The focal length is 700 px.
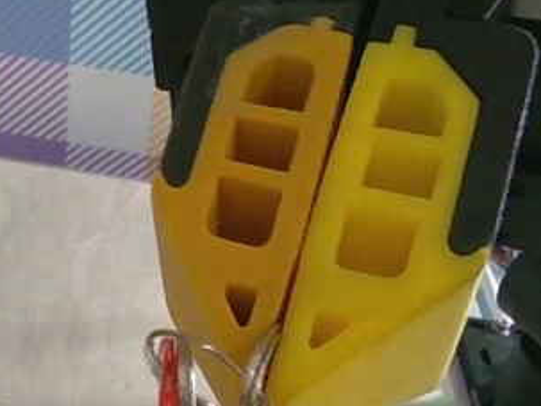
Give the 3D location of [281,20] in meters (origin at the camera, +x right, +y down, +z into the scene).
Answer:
(0.002, -0.031, 0.123)

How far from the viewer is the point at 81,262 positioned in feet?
1.800

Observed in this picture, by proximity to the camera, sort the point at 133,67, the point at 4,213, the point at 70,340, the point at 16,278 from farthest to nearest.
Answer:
the point at 133,67 > the point at 4,213 > the point at 16,278 > the point at 70,340

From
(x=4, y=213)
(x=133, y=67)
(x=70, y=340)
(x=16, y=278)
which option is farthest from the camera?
(x=133, y=67)

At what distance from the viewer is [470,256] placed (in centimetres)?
10.3

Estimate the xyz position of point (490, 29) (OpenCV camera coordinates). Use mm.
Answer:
(35, -28, 118)

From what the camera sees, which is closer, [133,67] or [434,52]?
[434,52]

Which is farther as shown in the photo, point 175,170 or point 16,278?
point 16,278

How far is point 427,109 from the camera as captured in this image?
0.380 feet

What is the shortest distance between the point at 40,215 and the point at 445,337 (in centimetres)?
53.6

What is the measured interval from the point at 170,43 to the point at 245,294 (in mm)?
72

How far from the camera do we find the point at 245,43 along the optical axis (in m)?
0.120

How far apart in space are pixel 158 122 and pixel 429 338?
0.647 m

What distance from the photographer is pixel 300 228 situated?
10.6 centimetres

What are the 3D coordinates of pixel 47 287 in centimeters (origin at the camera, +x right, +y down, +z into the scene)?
(-17.0, 6.4, 51.7)

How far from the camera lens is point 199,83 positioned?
0.118 meters

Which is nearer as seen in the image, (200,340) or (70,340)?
(200,340)

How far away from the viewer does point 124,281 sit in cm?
54.0

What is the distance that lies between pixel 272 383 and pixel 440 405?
429 mm

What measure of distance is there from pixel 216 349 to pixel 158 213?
2.3 cm

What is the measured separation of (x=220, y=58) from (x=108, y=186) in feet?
1.812

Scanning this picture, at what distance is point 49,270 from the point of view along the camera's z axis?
53.2cm

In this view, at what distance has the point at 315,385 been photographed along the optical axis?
98 mm
